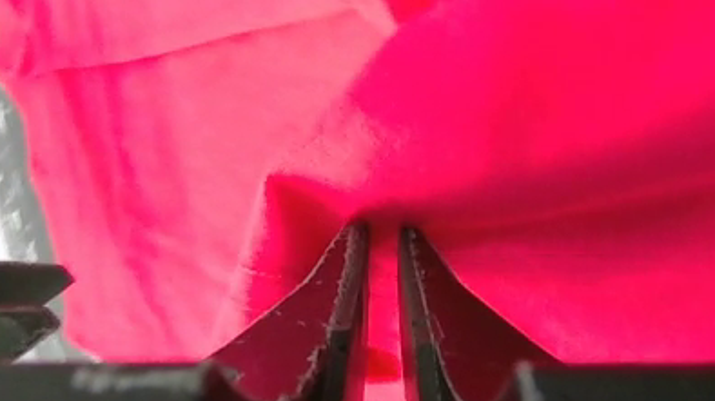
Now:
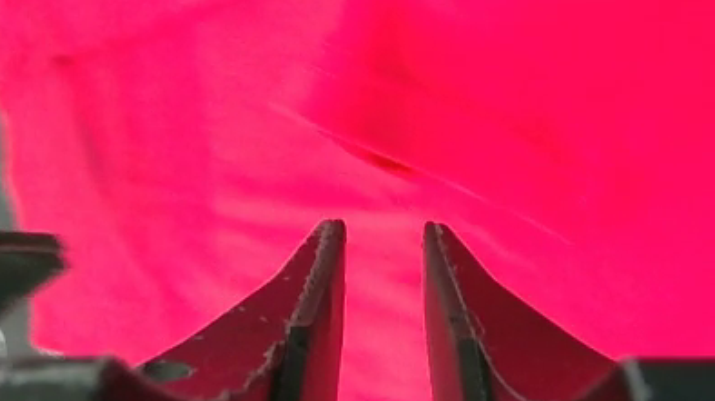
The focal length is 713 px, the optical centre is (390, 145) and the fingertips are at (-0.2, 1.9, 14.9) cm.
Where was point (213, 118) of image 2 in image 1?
[194, 168]
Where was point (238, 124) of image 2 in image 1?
[218, 185]
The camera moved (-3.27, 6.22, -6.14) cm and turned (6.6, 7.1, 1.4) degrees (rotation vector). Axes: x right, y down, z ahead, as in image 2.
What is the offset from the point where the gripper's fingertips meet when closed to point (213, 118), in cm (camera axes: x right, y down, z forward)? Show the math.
Match in image 1: (194, 168)
Lens distortion: small
With the camera's turn undone = (194, 168) rotated by (-6.6, -7.1, -1.4) degrees = (94, 260)
Disparity in y = 260 - 118 = 142 px
Pixels from centre = 260 - 145 = 115 px
Depth = (focal length × move down - pixels from centre × move ahead) / disparity = (713 × 6.22 - 115 × (-6.14)) / 142 = (4434.86 - (-706.1)) / 142 = 5140.96 / 142 = 36.2 cm
Right of the camera = (x - centre x) × depth / focal length = (213 - 390) × 36.2 / 713 = -9.0 cm
Down from the camera = (y - centre y) × depth / focal length = (118 - 145) × 36.2 / 713 = -1.4 cm
From the fingertips = (right, down, depth) - fingertips = (-9.0, -1.4, 36.2) - (-0.2, 1.9, 14.9) = (-8.8, -3.3, 21.3) cm
Would closing now pinch that exact spot? no
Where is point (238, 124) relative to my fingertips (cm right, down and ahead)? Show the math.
Match in image 1: (218, 185)
Lens distortion: small
With the camera's turn undone = (218, 185) rotated by (-6.6, -7.1, -1.4) degrees = (120, 277)
Disparity in y = 277 - 124 = 153 px
Pixels from centre = 277 - 145 = 132 px
Depth = (focal length × move down - pixels from centre × move ahead) / disparity = (713 × 6.22 - 132 × (-6.14)) / 153 = (4434.86 - (-810.48)) / 153 = 5245.34 / 153 = 34.3 cm
Right of the camera = (x - centre x) × depth / focal length = (238 - 390) × 34.3 / 713 = -7.3 cm
Down from the camera = (y - centre y) × depth / focal length = (124 - 145) × 34.3 / 713 = -1.0 cm
From the fingertips = (right, down, depth) - fingertips = (-7.3, -1.0, 34.3) - (-0.2, 1.9, 14.9) = (-7.1, -2.9, 19.4) cm
Would closing now pinch that exact spot? no
